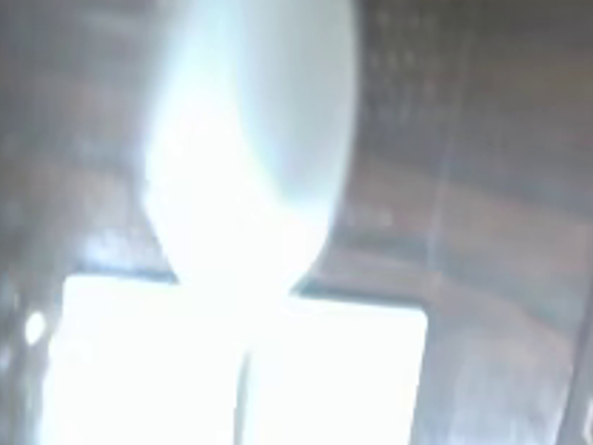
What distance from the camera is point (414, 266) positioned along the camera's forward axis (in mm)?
151

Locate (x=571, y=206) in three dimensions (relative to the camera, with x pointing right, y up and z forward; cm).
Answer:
(4.2, 0.2, 14.7)

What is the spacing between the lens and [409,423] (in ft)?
0.522

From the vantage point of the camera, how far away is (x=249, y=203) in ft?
0.476

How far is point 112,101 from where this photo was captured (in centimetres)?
14.2

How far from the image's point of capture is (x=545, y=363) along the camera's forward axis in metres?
0.155

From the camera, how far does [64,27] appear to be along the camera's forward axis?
0.455 feet

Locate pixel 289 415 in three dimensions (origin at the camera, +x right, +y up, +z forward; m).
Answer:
(-0.001, -0.033, 0.159)

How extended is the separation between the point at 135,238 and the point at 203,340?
2.1 centimetres

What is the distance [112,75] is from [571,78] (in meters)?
0.068

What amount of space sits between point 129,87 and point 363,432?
0.231ft

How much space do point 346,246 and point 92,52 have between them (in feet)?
0.163

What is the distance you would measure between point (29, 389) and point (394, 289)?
0.213 feet

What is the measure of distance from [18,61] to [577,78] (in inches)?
3.29

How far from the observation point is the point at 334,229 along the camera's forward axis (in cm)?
14.9

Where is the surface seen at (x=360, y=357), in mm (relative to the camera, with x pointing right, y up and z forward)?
(10, -23, 155)

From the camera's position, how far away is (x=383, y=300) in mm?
152

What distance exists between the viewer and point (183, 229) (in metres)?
0.148
